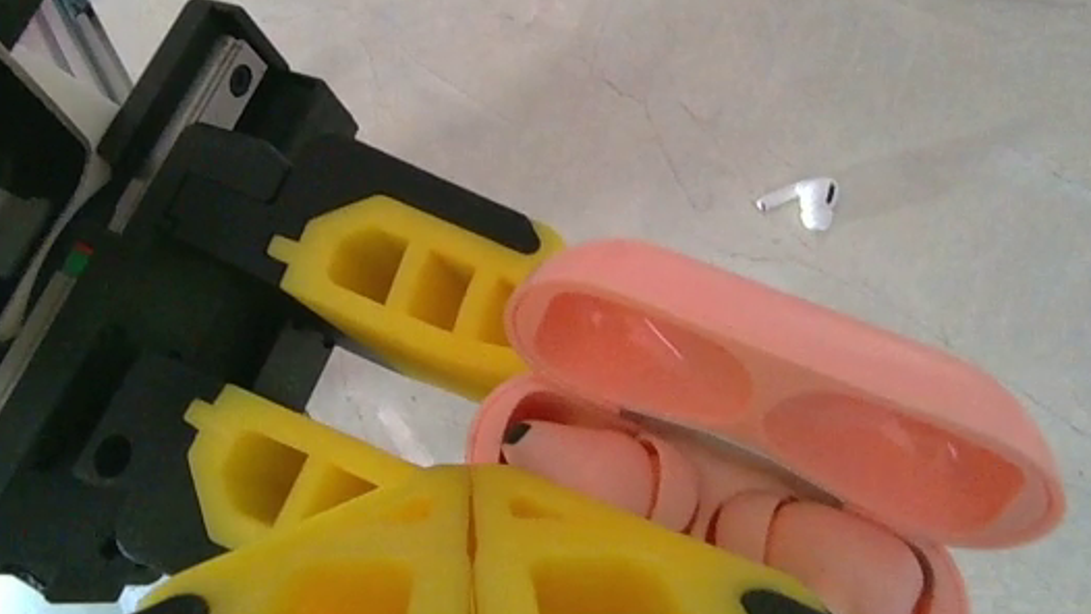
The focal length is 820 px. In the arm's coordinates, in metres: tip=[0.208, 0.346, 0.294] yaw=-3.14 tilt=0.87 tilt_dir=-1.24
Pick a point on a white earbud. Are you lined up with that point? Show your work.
White earbud: at (820, 196)
Going straight down, the gripper lands at: (711, 500)
Error right in the image: about 0.060 m
Error up in the image: about 0.121 m
Image right, in the arm's axes = (cos(yaw), sin(yaw)) = (cos(-3.14), sin(-3.14)) = (-1.000, -0.002)
Image up, in the arm's axes = (-sin(yaw), cos(yaw)) = (0.002, -1.000)
Move = error right * image right + error up * image up = 0.060 * (-1.000, -0.002) + 0.121 * (0.002, -1.000) = (-0.060, -0.121) m
New position = tip + move = (0.208, 0.346) + (-0.060, -0.121) = (0.148, 0.225) m
Length of the move = sqrt((-0.060)^2 + (-0.121)^2) = 0.135 m
Lined up (within 0.02 m)? 0.135 >= 0.02, so no
